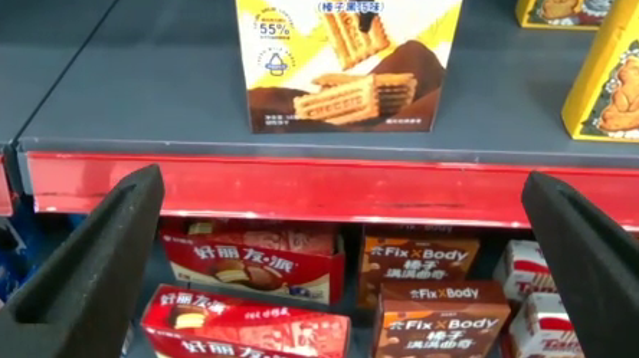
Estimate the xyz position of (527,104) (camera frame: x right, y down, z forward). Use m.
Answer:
(0.144, -0.052, 0.333)

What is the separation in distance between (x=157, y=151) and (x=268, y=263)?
0.358 m

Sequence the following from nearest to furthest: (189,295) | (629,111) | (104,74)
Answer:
1. (629,111)
2. (104,74)
3. (189,295)

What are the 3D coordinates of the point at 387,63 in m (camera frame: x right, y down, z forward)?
(0.038, -0.066, 0.273)

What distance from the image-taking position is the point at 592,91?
0.933 ft

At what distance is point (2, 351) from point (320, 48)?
0.739 ft

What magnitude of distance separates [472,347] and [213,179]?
1.308 ft

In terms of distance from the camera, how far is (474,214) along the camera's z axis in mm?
307

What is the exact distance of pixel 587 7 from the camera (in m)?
0.394

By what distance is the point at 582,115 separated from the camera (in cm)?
29.5

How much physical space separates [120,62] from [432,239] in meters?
0.389

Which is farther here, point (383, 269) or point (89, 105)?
point (383, 269)

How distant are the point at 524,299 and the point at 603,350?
21.24 inches

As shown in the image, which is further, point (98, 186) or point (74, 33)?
point (74, 33)

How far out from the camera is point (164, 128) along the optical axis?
313 millimetres

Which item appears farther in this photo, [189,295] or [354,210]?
[189,295]

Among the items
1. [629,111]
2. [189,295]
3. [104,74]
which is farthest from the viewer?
[189,295]

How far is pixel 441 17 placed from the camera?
25.4 cm

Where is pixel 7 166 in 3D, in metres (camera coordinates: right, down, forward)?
(-0.204, -0.008, 0.305)

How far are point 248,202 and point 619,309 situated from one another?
0.815ft

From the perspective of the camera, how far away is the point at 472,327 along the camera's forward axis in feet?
1.706

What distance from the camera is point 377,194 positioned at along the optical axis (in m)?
0.305

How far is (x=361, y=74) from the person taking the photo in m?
0.277
